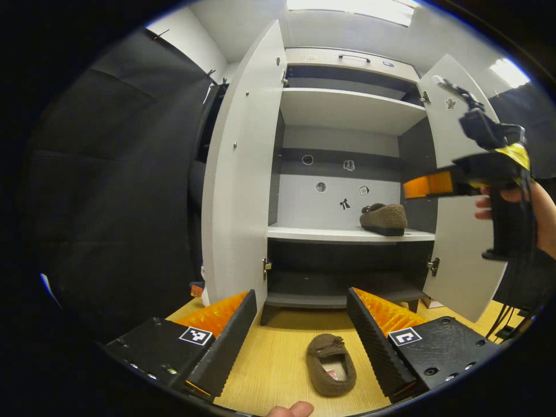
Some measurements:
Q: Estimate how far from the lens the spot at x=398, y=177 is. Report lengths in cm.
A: 63.4 cm
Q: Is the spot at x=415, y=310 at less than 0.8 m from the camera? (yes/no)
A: yes
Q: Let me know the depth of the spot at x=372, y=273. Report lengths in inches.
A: 23.0 in
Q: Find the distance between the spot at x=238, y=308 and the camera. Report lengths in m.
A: 0.115 m
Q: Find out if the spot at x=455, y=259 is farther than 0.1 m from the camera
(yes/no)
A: yes
